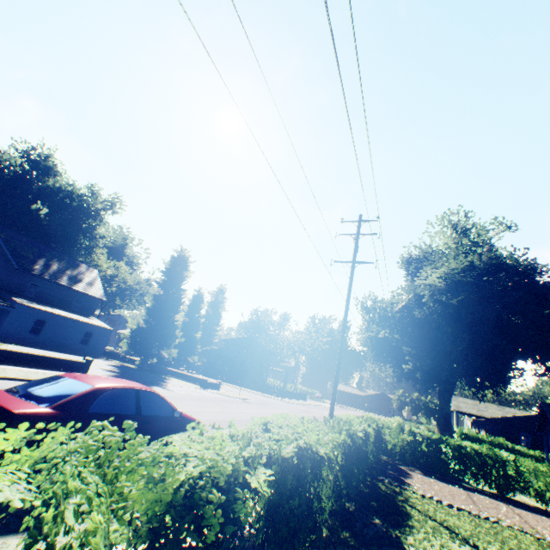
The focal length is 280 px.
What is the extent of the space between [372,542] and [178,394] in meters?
15.8

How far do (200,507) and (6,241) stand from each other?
4134cm

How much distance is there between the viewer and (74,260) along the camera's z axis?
126ft

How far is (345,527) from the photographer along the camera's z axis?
5.60 m

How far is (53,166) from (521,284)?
63.1 m

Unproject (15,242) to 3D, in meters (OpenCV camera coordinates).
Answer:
(-29.74, -3.70, 31.56)

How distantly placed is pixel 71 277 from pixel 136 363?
13.8 meters

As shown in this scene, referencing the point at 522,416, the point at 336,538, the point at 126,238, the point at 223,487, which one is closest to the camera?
the point at 223,487

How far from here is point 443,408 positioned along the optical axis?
30.6 m

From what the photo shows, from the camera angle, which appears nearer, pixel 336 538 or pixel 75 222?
pixel 336 538

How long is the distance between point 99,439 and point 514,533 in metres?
11.6

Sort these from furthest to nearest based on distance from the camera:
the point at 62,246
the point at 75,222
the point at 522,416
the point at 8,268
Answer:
the point at 75,222
the point at 62,246
the point at 522,416
the point at 8,268

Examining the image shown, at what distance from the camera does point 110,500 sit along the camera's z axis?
5.07 ft

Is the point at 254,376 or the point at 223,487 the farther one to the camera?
the point at 254,376

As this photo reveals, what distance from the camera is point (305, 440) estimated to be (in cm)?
339

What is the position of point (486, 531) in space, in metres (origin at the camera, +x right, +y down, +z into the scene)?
(5.65, 6.84, 7.34)

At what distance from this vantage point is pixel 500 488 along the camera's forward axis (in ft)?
42.3

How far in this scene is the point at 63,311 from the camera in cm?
3058

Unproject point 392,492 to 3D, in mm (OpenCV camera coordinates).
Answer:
(3602, 6690, 8445)

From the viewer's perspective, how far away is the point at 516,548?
668 centimetres

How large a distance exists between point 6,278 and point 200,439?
1473 inches

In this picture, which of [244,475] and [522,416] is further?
[522,416]

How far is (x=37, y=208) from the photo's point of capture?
3609 centimetres
